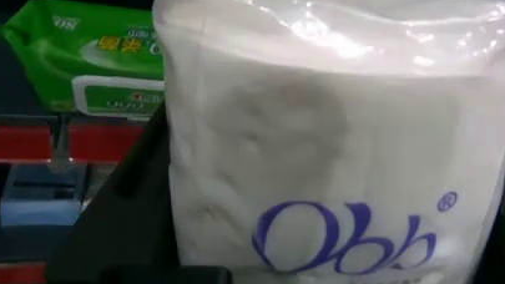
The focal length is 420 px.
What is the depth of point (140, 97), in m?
0.360
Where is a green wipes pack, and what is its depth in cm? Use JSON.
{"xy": [85, 47], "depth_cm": 32.7}
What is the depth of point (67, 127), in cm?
39.2
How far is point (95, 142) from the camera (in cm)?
40.3
